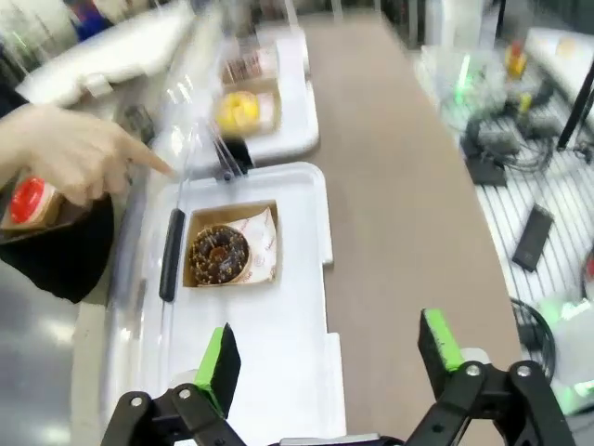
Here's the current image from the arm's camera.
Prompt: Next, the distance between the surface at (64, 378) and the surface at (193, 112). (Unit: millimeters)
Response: approximately 1739 millimeters

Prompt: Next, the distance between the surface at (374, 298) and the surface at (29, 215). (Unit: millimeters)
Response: approximately 523 millimeters

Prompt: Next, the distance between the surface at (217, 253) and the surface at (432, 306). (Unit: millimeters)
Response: approximately 314 millimeters

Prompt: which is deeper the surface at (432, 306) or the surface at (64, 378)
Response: the surface at (64, 378)

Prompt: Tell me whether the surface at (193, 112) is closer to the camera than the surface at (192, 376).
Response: no

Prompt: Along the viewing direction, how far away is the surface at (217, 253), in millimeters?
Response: approximately 487 millimeters

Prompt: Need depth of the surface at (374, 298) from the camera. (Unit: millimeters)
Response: approximately 443 millimeters

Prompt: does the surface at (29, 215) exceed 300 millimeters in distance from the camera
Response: yes

